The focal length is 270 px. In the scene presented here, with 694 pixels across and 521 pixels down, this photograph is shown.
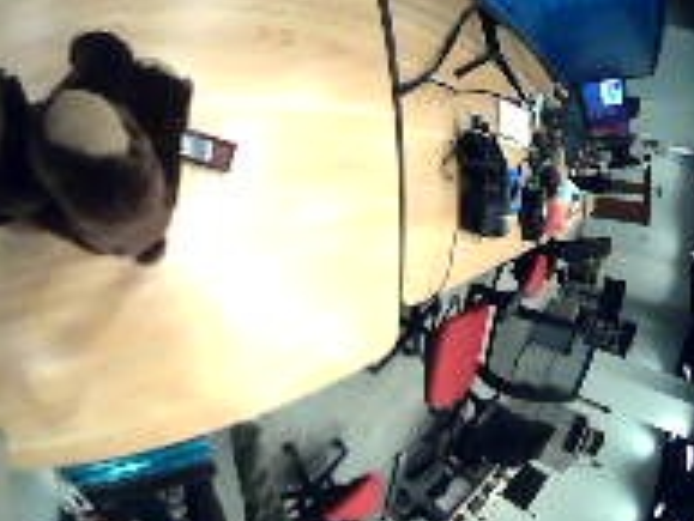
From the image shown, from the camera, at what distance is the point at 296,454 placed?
1.290 metres

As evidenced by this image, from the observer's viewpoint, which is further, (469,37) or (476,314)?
(476,314)

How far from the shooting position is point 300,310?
0.934ft

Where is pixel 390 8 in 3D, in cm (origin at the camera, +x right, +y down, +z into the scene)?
(8.5, -39.6, 32.6)

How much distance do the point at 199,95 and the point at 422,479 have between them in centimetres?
394.1

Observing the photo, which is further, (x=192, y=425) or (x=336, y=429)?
(x=336, y=429)

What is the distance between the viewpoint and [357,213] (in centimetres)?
30.6

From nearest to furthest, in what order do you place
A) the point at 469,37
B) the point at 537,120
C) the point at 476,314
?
the point at 469,37
the point at 537,120
the point at 476,314

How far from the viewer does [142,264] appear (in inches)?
6.64

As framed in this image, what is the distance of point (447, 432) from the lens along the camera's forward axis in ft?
8.945

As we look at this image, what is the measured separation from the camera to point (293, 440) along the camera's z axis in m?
1.322

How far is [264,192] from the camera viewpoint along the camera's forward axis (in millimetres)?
234

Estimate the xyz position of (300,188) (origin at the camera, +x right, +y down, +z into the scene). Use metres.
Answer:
(-0.045, -0.070, 0.256)

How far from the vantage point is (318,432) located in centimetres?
142.8

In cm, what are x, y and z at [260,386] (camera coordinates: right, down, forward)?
(-9.2, 14.0, 27.4)

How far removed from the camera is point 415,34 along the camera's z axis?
37.0 centimetres

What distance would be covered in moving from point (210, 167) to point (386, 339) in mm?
319

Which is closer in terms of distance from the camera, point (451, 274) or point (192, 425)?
point (192, 425)

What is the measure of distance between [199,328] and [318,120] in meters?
0.234

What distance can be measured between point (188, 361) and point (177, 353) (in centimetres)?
1.3

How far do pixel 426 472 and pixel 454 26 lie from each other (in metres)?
3.828

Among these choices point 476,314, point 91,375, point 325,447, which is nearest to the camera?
point 91,375

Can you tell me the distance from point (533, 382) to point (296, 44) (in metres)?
4.882
